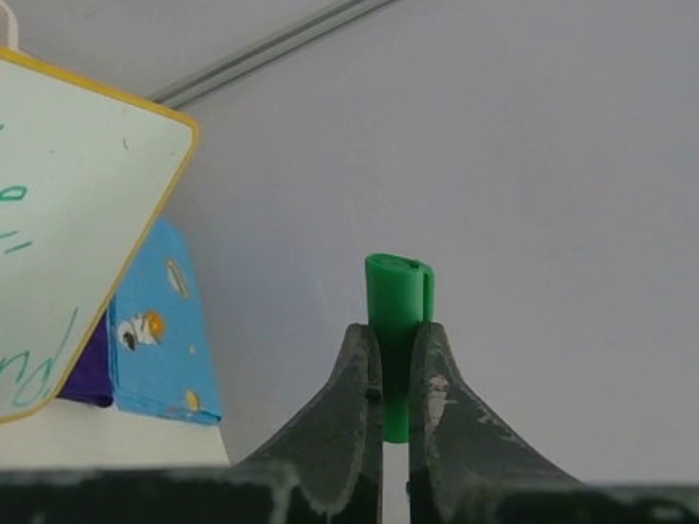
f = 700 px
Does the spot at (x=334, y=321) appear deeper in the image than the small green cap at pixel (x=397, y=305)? Yes
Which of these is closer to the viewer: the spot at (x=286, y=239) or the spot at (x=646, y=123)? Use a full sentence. In the comparison between the spot at (x=286, y=239) and the spot at (x=646, y=123), the closer to the camera is the spot at (x=646, y=123).
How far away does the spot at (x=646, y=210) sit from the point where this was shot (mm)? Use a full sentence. Seen from the camera, the spot at (x=646, y=210) lies at a depth of 829mm.
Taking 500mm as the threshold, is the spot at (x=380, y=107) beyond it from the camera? Yes
